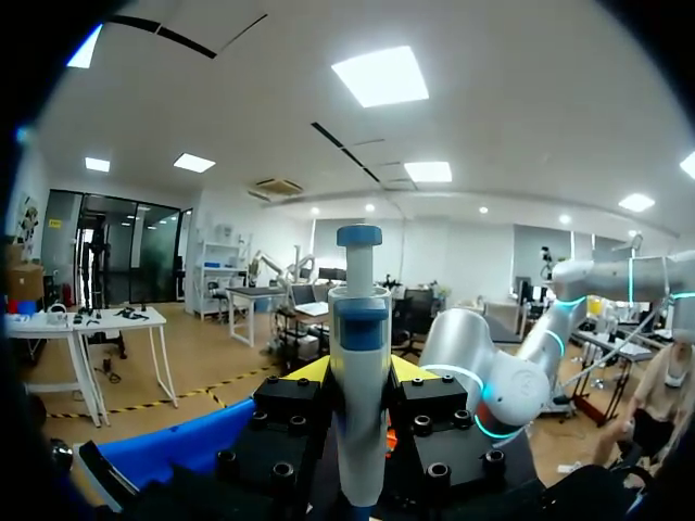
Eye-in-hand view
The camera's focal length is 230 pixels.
How far does the spot at pixel x=209, y=261 lie from the point of view of this shot? Round it.
4.0m

The spot at pixel x=475, y=234 — depth? Round it.
4.7m

For the spot at pixel x=428, y=124 and the spot at pixel x=438, y=323, which is farther from the camera?
The spot at pixel x=428, y=124

What depth does the camera see the spot at pixel x=280, y=203 at? Round it.
5.0m

Which has more distance from the camera: the spot at pixel x=270, y=344 or the spot at pixel x=366, y=199?
The spot at pixel x=366, y=199

What's the spatial distance between the spot at pixel x=270, y=344 and the spot at pixel x=438, y=323? Round it.
2.9m

Please determine how far apart the spot at pixel x=428, y=124 and the spot at pixel x=209, y=261 are. Round it.
4.5m

